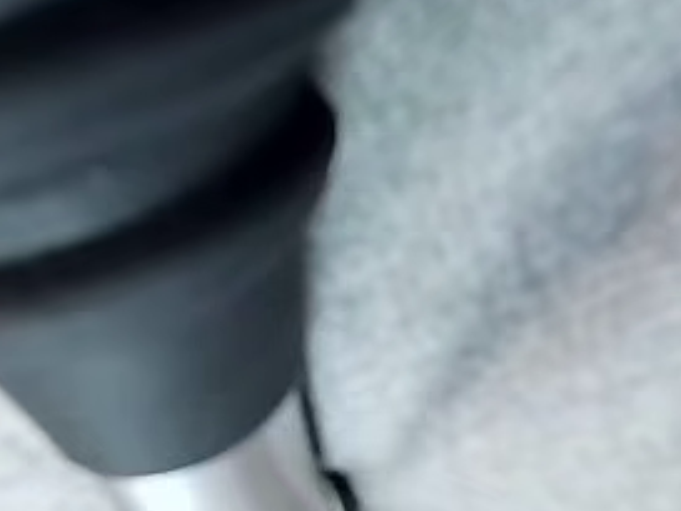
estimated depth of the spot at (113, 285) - 65 millimeters
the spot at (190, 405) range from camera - 77 millimeters
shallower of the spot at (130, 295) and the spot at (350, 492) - The spot at (130, 295)
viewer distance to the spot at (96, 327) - 67 millimeters
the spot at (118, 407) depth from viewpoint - 74 millimeters
